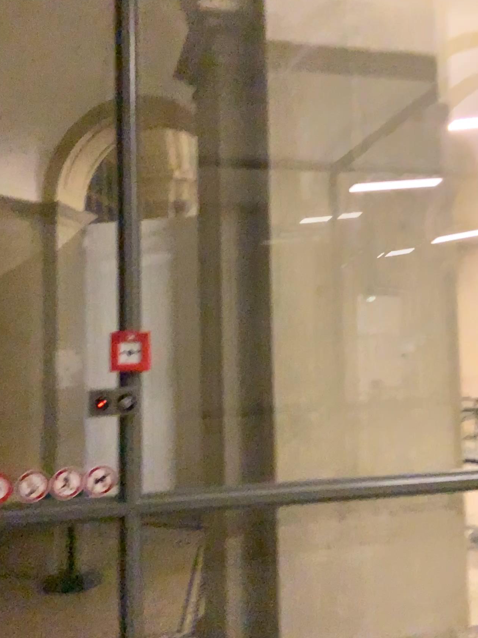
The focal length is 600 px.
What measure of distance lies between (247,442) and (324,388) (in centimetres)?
42

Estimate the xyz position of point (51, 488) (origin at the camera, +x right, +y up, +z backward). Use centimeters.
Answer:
(-61, -55, -194)

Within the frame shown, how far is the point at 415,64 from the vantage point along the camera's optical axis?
287cm

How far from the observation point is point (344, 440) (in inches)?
105

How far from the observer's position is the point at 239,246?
2.75m

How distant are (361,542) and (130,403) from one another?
1.33m

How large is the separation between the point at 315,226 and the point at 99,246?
1.03 meters

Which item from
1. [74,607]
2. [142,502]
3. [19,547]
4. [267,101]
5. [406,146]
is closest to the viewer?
[142,502]

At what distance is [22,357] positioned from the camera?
6.52ft

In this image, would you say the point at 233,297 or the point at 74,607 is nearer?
the point at 233,297

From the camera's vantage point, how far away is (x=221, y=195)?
2.80 m

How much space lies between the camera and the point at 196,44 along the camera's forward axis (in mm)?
3013

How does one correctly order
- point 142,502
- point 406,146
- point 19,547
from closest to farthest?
point 142,502, point 406,146, point 19,547

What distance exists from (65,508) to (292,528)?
42.1 inches

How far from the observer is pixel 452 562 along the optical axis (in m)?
2.90

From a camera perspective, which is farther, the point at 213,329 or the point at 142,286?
the point at 213,329

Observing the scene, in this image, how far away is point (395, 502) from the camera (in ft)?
8.86

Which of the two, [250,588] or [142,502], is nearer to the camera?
[142,502]

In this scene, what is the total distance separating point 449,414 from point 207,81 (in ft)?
6.39

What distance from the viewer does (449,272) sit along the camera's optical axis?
2.98 metres

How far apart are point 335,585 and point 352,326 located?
1123 mm

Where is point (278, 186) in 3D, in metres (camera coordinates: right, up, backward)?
(0.17, 0.58, -2.66)

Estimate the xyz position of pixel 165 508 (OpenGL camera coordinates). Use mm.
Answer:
(-252, -645, -2060)
